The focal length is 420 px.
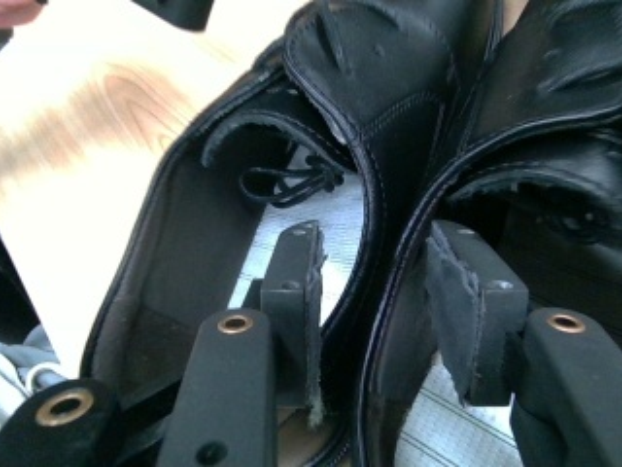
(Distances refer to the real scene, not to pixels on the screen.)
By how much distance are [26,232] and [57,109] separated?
3.96 inches

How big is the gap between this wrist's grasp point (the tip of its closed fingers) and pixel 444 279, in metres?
0.029

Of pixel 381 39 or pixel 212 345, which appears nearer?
pixel 212 345

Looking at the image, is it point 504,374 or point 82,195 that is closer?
point 504,374

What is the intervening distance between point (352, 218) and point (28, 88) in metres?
0.314

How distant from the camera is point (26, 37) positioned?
0.390 meters

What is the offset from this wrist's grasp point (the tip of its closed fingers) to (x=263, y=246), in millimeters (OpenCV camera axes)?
(-41, 0, 107)

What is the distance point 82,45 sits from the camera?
1.159 feet

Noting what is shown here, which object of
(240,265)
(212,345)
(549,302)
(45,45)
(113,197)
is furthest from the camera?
(45,45)

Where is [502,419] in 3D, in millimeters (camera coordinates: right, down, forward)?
(73, 70, 155)

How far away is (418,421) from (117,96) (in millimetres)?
290

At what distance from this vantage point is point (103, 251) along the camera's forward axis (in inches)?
10.33

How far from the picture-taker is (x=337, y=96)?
0.093 m

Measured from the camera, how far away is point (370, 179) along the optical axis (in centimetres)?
9.6

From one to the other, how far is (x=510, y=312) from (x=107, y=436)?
63 millimetres

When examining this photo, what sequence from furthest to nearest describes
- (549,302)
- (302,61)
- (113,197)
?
(113,197)
(549,302)
(302,61)

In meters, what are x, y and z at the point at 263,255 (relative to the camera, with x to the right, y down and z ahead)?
(-0.024, 0.011, 0.217)

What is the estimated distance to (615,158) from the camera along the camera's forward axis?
7.2 cm

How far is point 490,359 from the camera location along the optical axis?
7.3 cm

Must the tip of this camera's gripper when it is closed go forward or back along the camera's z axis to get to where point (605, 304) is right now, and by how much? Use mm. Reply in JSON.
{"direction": "forward", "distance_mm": 46}

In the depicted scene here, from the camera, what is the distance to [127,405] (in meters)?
0.064

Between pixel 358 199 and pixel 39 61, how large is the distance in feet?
1.059

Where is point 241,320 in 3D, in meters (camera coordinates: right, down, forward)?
(-0.012, 0.015, 0.073)

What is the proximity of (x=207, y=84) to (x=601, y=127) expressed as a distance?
25.3 cm

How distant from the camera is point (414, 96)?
0.116m

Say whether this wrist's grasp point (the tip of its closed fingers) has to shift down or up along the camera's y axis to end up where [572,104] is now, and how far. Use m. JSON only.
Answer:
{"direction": "up", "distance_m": 0.031}

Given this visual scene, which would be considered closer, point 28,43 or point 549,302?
point 549,302
